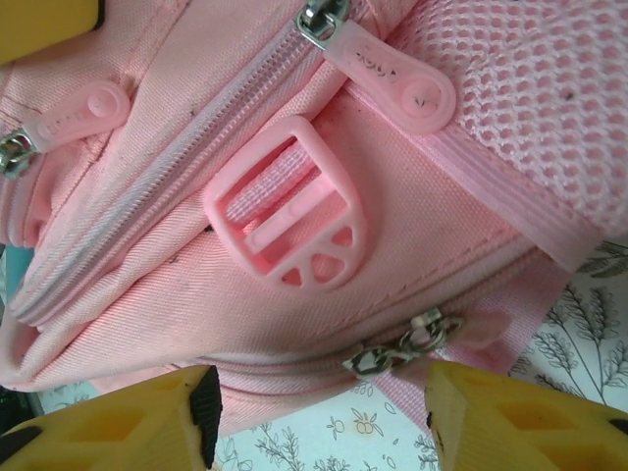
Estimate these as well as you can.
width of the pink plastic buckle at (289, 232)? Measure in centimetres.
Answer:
~3.3 cm
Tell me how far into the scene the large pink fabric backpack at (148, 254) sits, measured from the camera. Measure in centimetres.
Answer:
~10.6 cm
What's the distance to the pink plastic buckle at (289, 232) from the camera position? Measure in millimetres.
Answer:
~91 mm
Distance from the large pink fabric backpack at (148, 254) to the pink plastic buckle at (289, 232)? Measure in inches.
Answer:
~1.7 in
